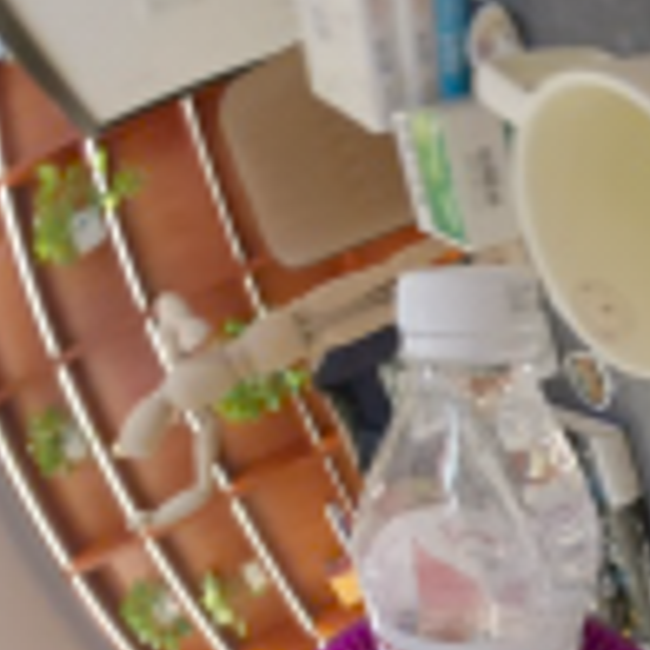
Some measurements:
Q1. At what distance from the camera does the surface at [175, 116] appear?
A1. 2.367 m

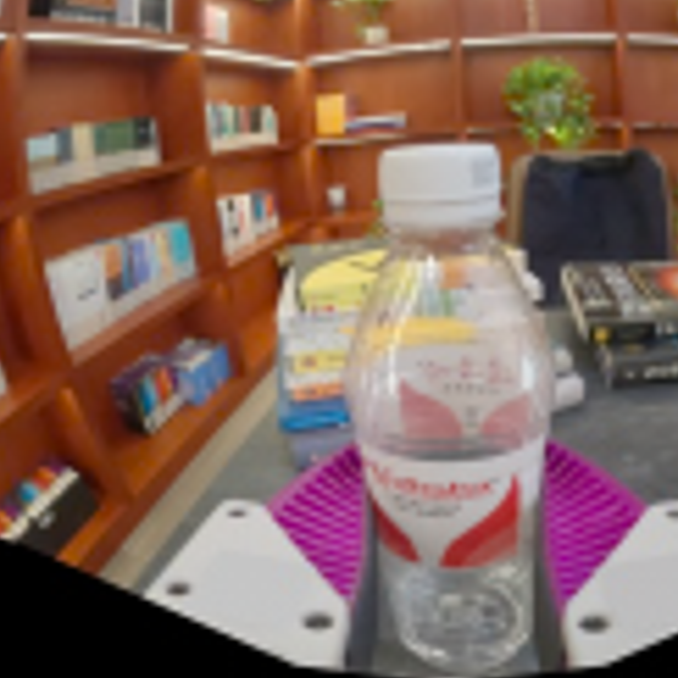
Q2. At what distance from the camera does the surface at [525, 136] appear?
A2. 1.959 m

